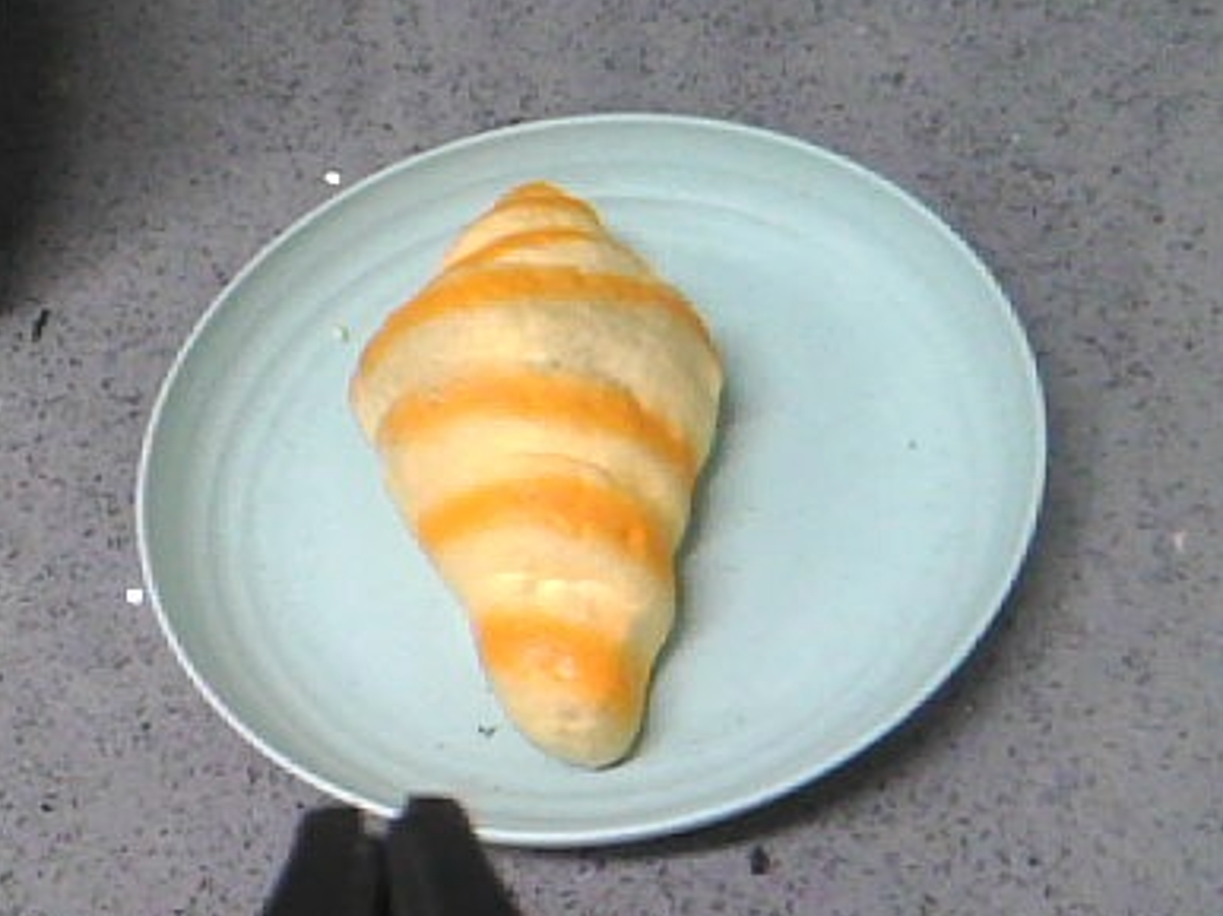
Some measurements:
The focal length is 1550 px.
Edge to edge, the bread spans 3.1 inches.
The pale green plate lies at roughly 14.0 inches from the camera.
